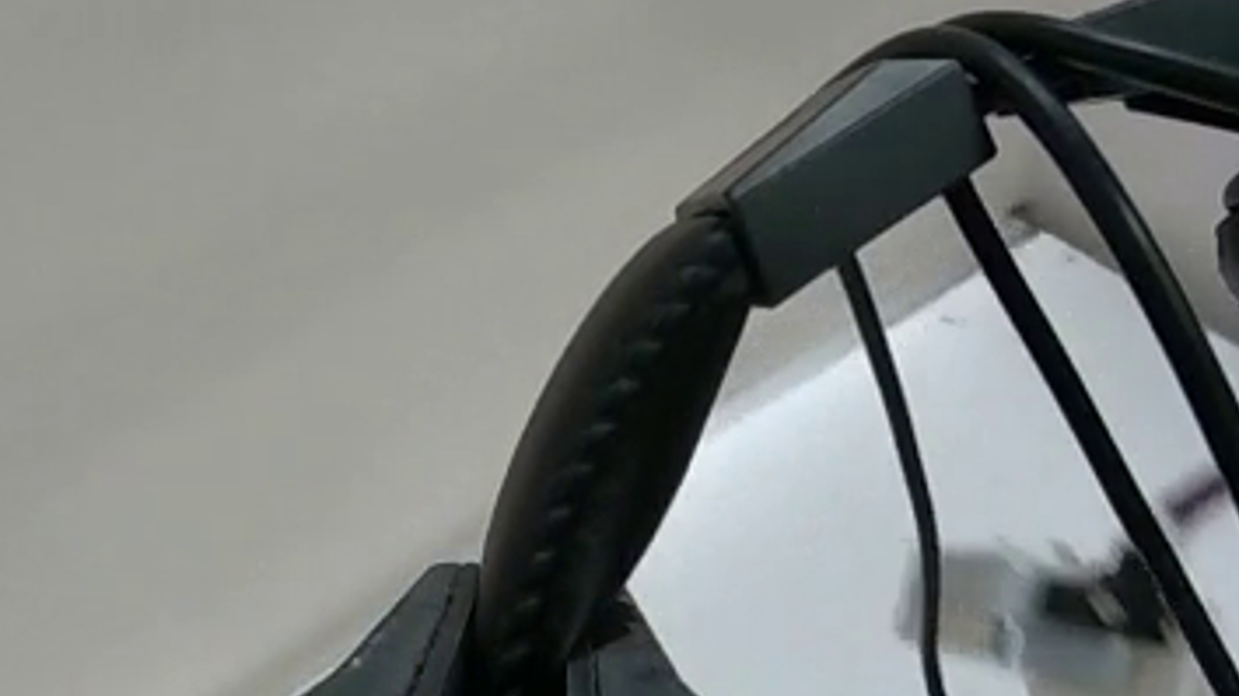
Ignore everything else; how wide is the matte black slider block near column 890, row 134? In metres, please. Around 0.013 meters.
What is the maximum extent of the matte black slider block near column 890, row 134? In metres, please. Around 0.025 meters.
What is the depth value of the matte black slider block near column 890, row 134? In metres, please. Around 0.120 meters.
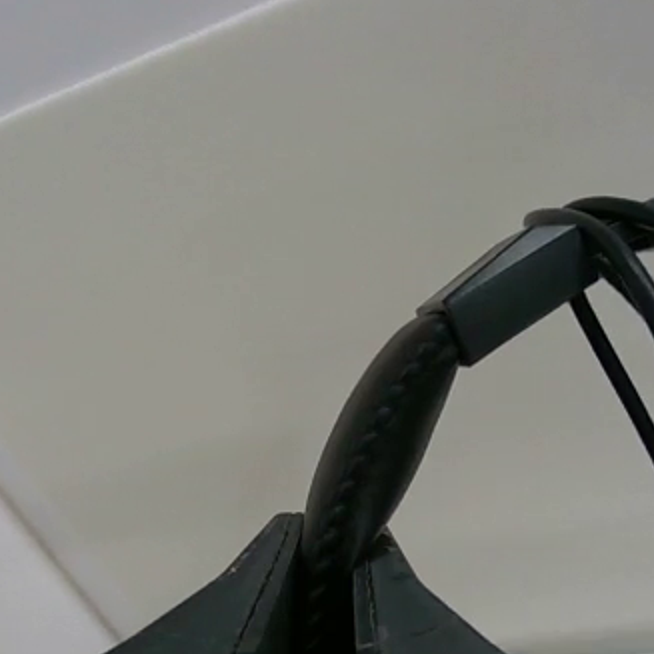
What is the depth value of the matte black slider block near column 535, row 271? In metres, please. Around 0.121 meters.
